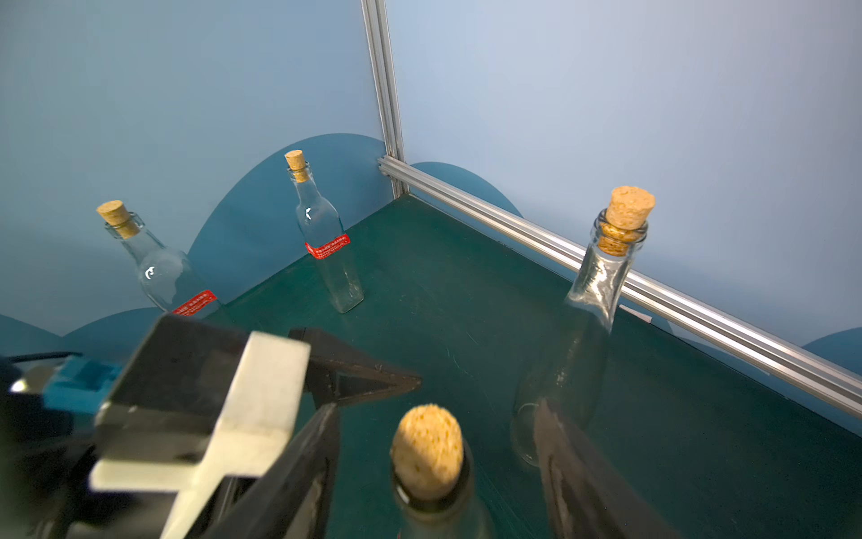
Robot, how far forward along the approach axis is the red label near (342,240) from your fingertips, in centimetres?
38.0 cm
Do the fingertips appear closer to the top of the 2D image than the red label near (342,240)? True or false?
false
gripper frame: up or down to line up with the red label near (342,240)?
down
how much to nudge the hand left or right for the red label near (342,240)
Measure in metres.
left 0.146 m
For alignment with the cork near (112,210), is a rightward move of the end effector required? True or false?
false
